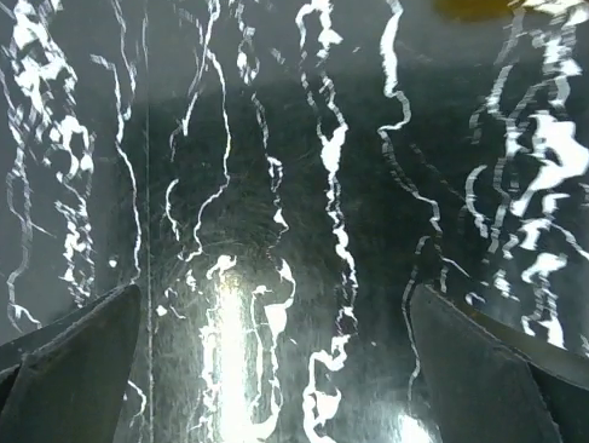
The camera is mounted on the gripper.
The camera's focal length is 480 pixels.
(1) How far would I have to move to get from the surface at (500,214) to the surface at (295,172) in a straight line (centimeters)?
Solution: 12 cm.
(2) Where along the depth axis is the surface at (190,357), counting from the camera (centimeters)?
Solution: 31 cm.
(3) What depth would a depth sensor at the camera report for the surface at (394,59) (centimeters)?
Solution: 29 cm.
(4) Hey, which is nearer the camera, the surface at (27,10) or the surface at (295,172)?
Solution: The surface at (295,172).
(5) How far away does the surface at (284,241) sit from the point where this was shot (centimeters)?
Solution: 30 cm.
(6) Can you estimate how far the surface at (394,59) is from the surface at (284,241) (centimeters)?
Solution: 13 cm.
